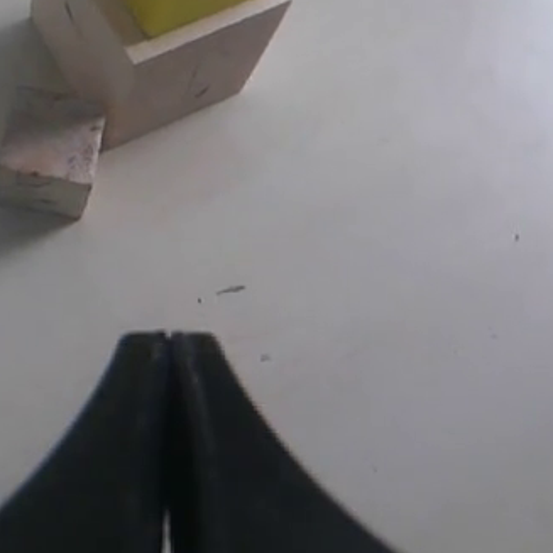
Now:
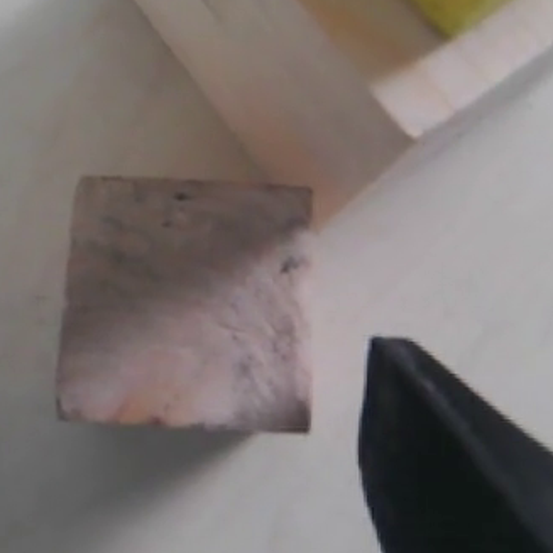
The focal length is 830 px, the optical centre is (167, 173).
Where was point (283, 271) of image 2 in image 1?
[91, 130]
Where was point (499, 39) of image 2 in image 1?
[164, 41]
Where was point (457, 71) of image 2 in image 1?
[150, 48]
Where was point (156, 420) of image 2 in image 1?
[35, 172]
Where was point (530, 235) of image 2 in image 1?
[202, 163]
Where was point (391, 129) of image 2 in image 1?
[129, 62]
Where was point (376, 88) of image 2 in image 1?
[125, 48]
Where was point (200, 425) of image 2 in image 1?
[52, 176]
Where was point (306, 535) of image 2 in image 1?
[87, 266]
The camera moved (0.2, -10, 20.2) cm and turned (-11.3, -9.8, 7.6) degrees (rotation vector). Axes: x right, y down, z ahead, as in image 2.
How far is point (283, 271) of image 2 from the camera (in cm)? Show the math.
Same point in image 1: (91, 130)
Lens distortion: small
Corrected for the turn = (91, 130) rotated by (11.3, 9.8, -7.6) degrees = (217, -36)
Disparity in y = -36 - 271 = -307 px
Pixels from centre = -36 - 173 = -209 px
Depth = (focal length · move down - pixels from centre · move ahead) / disparity = (830 · (-10) - (-209) · 20.2) / (-307) = (-8300 - (-4221.8)) / (-307) = -4078.2 / (-307) = 13.3 cm
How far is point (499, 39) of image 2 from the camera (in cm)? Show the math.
Same point in image 1: (164, 41)
Lens distortion: small
Corrected for the turn = (164, 41) rotated by (11.3, 9.8, -7.6) degrees = (281, -146)
Disparity in x = 281 - 499 = -218 px
Pixels from centre = 281 - 167 = 114 px
Depth = (focal length · move right - pixels from centre · move ahead) / disparity = (830 · 0.2 - 114 · 20.2) / (-218) = (166 - 2302.8) / (-218) = -2136.8 / (-218) = 9.8 cm
